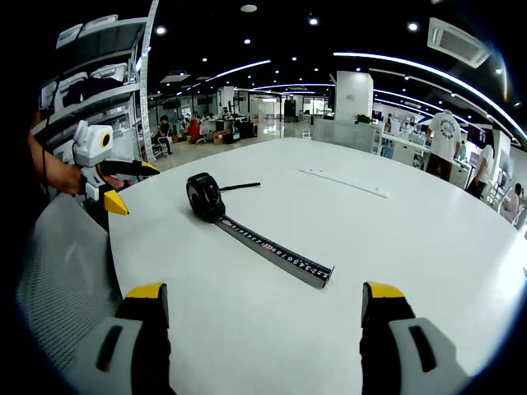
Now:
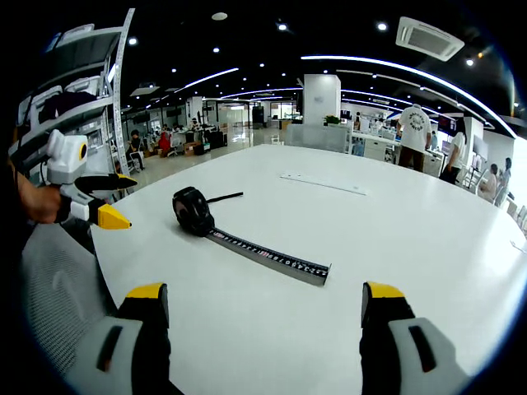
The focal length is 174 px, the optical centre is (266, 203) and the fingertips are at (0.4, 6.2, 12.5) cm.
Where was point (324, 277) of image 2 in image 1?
[325, 280]
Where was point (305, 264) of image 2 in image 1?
[308, 263]
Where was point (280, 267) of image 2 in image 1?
[282, 263]
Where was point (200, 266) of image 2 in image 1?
[205, 253]
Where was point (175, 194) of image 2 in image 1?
[189, 179]
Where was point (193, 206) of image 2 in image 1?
[204, 192]
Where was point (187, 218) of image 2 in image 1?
[198, 203]
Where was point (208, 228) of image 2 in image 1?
[218, 215]
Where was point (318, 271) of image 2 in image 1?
[319, 272]
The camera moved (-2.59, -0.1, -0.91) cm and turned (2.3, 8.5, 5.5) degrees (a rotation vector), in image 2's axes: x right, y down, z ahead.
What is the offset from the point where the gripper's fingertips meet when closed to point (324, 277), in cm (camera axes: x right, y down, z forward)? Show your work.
Match in image 1: (325, 280)
Lens distortion: significant, but it mostly cancels in the depth
Corrected for the turn = (325, 280) rotated by (-2.3, -8.5, -5.5) degrees = (305, 280)
Parallax in x = 305 - 324 = -19 px
Pixels from centre = 305 - 266 = 39 px
Depth = (focal length * move right - pixels from centre * move ahead) / parallax = (174 * (-2.59) - 39 * (-0.91)) / (-19) = (-450.66 - (-35.49)) / (-19) = -415.17 / (-19) = 21.9 cm
Right of the camera: about 8.2 cm
Down from the camera: about 10.3 cm
Offset = (right, down, depth) - fingertips = (8.2, 10.3, 21.9) - (0.4, 6.2, 12.5) = (7.8, 4.1, 9.4) cm
Between the fingers? no
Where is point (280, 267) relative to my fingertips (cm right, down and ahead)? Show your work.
Match in image 1: (282, 263)
Lens distortion: small
Corrected for the turn = (282, 263) rotated by (-2.3, -8.5, -5.5) degrees = (262, 270)
Parallax in x = 262 - 280 = -18 px
Pixels from centre = 262 - 266 = -4 px
Depth = (focal length * move right - pixels from centre * move ahead) / parallax = (174 * (-2.59) - (-4) * (-0.91)) / (-18) = (-450.66 - 3.64) / (-18) = -454.3 / (-18) = 25.2 cm
Right of the camera: about 2.1 cm
Down from the camera: about 9.8 cm
Offset = (right, down, depth) - fingertips = (2.1, 9.8, 25.2) - (0.4, 6.2, 12.5) = (1.7, 3.6, 12.7) cm
Between the fingers? no
